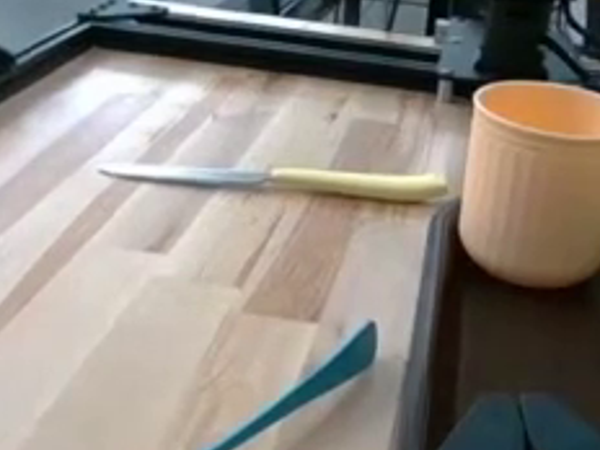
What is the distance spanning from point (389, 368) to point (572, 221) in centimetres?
11.8

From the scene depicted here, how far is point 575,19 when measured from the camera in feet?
2.355

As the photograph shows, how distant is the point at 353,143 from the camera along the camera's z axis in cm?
61.2

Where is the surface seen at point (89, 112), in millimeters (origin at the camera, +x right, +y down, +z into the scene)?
(-146, -79, 642)

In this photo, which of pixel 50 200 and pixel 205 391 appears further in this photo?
pixel 50 200

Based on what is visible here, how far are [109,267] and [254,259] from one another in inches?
2.86

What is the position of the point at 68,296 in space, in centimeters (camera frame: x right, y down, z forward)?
(-10.8, 3.5, 42.4)

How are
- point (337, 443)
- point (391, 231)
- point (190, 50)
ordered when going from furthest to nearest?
point (190, 50) > point (391, 231) > point (337, 443)

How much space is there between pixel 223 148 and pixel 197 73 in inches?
6.44

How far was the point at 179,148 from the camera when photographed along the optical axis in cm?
59.2

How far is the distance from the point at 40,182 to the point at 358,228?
192 millimetres

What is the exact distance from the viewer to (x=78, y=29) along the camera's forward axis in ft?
2.529

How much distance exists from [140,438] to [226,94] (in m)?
0.407

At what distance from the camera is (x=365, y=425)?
1.116 feet

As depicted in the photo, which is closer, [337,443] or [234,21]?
[337,443]

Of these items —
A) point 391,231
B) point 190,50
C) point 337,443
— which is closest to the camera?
point 337,443

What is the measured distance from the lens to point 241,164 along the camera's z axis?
57.4 centimetres

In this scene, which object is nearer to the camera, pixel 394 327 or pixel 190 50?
pixel 394 327

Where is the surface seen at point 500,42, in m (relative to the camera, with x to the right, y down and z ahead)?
(0.170, -0.154, 0.701)

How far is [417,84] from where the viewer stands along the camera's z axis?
29.02 inches

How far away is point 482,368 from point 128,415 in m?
0.152

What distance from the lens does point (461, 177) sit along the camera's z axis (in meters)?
0.567

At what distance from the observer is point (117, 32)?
2.564ft
